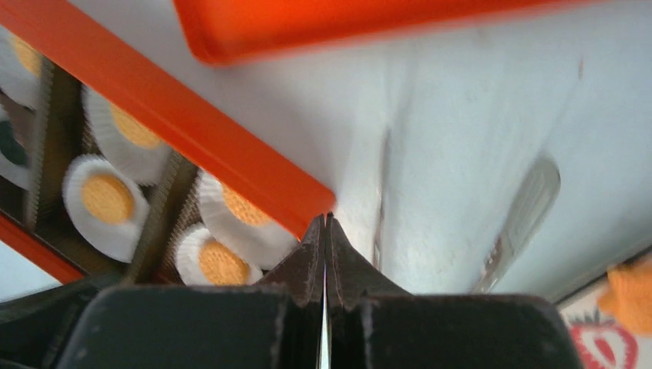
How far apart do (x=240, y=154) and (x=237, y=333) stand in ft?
0.643

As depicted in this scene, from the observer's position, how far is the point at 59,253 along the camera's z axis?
299 millimetres

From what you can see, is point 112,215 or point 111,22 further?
point 112,215

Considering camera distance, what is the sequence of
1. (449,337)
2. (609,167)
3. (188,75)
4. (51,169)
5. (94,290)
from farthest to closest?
(51,169) → (94,290) → (188,75) → (609,167) → (449,337)

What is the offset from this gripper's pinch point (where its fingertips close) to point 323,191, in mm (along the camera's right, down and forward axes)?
(-2, -12, 83)

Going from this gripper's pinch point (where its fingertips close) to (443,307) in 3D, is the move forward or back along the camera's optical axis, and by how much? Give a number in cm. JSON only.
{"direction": "back", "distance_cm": 11.7}

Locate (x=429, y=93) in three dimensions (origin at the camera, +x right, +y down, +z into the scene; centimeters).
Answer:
(5.9, -5.3, 19.2)

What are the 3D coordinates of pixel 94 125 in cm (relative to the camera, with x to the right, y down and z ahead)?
(-18.1, -4.6, 25.4)

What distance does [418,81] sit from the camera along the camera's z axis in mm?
192

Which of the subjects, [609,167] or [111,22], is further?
[111,22]

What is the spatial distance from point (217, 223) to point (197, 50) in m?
0.125

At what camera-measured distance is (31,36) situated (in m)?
0.197

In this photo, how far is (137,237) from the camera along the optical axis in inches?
11.05

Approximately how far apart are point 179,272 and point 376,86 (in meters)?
0.232

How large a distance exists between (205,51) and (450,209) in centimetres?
19.4

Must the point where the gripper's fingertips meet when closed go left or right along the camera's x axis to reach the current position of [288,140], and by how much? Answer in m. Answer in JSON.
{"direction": "left", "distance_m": 0.026}

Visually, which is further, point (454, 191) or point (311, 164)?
point (311, 164)

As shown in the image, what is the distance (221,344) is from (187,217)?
26.6cm

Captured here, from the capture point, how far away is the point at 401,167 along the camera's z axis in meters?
0.216

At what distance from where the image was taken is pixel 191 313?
31mm

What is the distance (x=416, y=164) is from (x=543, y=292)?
12.4cm

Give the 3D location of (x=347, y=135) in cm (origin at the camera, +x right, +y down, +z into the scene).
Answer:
(1.2, -3.2, 21.8)

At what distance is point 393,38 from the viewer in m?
0.186

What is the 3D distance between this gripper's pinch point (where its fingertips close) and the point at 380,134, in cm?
8.6

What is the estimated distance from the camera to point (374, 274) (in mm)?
84

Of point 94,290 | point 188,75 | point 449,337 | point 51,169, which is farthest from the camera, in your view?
point 51,169

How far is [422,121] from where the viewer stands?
0.656 ft
